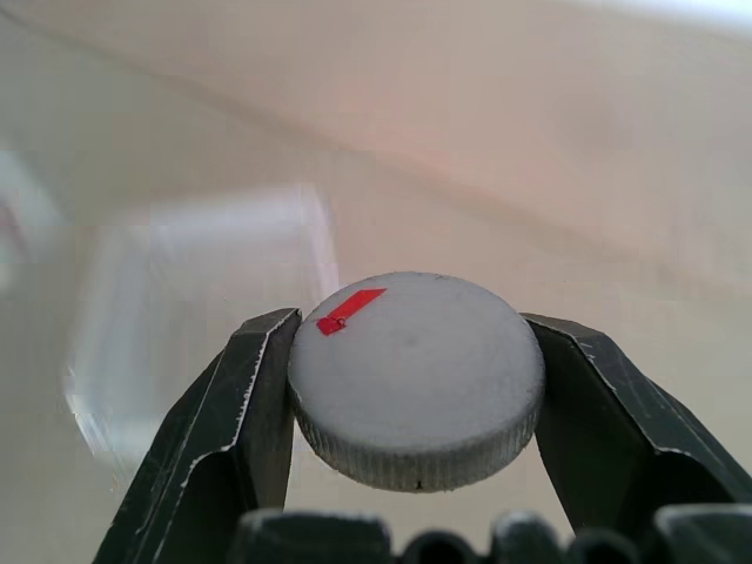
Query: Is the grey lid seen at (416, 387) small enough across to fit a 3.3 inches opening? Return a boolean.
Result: true
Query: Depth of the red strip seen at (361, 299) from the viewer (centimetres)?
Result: 10.1 centimetres
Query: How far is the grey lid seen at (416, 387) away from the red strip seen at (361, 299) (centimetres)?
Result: 2.8 centimetres
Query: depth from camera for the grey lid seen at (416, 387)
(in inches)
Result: 3.1 inches
